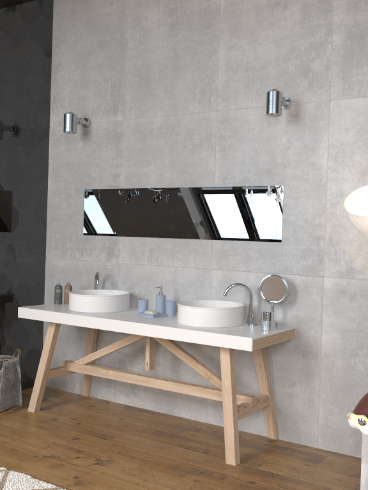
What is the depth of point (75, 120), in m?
4.512
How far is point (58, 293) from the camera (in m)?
4.395
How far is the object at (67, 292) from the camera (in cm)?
446.9
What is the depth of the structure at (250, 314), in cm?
376.9
